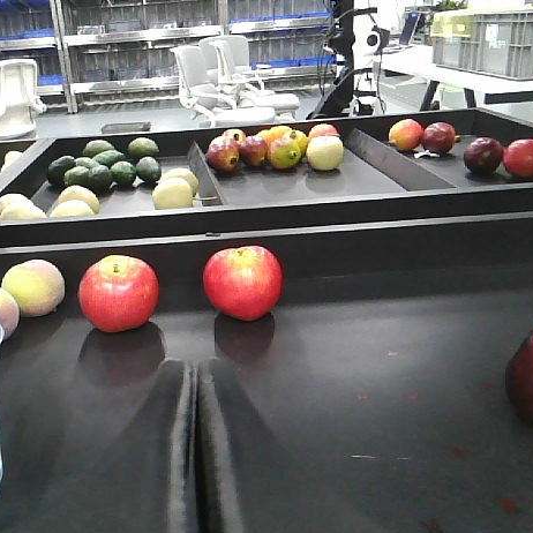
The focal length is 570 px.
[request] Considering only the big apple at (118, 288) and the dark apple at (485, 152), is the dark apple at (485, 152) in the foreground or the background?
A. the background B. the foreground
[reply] A. the background
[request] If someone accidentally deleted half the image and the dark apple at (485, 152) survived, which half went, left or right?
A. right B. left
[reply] B. left
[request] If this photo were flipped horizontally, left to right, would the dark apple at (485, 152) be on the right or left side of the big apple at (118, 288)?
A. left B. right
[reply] A. left
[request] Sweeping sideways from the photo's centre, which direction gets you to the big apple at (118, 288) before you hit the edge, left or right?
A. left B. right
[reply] A. left
